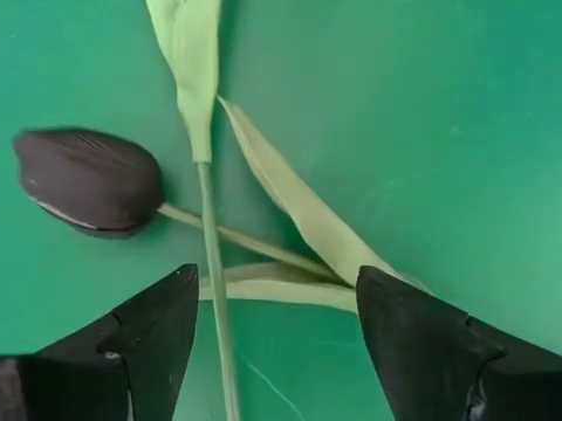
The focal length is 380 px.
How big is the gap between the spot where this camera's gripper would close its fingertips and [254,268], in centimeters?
3.1

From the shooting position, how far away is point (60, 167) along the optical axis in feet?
0.412

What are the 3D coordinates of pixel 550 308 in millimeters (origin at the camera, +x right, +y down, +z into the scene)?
(98, 36, 146)

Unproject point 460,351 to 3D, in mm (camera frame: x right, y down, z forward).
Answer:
(28, 22, 62)

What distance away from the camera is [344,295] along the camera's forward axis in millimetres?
138

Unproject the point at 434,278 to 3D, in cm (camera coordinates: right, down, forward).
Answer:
(5.6, 2.5, 14.5)

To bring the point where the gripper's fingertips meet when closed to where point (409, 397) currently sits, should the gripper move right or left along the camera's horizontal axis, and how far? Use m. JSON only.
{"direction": "right", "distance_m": 0.025}

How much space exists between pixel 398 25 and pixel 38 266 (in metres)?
0.170

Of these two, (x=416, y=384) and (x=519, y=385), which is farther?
(x=416, y=384)

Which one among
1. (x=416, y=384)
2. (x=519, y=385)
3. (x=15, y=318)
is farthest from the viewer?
(x=15, y=318)

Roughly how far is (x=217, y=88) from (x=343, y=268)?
3.27 inches

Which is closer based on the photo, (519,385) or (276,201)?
(519,385)

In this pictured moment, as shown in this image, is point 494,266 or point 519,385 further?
point 494,266

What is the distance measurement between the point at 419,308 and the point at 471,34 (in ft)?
0.428

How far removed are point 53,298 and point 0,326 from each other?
2.2 cm

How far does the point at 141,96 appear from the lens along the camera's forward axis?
145 mm

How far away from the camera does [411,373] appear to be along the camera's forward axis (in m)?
0.076

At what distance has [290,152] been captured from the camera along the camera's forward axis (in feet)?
0.484

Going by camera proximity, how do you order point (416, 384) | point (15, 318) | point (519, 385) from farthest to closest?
point (15, 318), point (416, 384), point (519, 385)

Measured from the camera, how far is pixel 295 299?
139 mm

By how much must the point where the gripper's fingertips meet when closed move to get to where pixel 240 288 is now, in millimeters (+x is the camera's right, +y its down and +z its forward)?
(-15, 8, 26)

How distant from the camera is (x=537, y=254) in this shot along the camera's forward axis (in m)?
0.149

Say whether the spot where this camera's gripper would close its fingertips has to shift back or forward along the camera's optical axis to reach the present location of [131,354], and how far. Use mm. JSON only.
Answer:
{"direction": "back", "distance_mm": 53}

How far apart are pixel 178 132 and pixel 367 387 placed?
0.118 m

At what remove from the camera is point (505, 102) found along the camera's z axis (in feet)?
0.511

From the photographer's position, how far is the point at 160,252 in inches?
5.45

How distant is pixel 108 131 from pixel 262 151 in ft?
0.200
